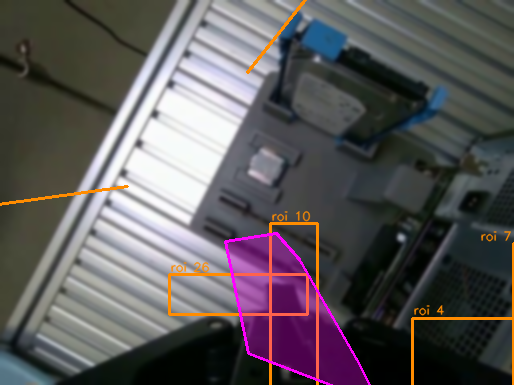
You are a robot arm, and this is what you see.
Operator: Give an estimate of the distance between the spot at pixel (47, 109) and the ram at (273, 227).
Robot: Roughly 118.2 centimeters.
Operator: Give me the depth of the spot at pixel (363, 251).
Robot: Roughly 36.0 centimeters.
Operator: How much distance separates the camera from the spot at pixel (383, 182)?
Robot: Roughly 24.3 centimeters.
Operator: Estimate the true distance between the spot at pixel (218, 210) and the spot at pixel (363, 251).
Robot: Roughly 17.2 centimeters.
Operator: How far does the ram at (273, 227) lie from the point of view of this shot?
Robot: Roughly 36.1 centimeters.
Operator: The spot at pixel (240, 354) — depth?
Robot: Roughly 8.4 centimeters.
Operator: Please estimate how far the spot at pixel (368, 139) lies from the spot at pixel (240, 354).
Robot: Roughly 26.9 centimeters.
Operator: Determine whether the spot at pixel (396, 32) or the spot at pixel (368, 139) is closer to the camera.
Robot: The spot at pixel (368, 139).
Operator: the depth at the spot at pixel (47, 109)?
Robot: Roughly 116.1 centimeters.
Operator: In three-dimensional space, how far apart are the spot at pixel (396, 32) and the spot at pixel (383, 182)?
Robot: Roughly 22.4 centimeters.
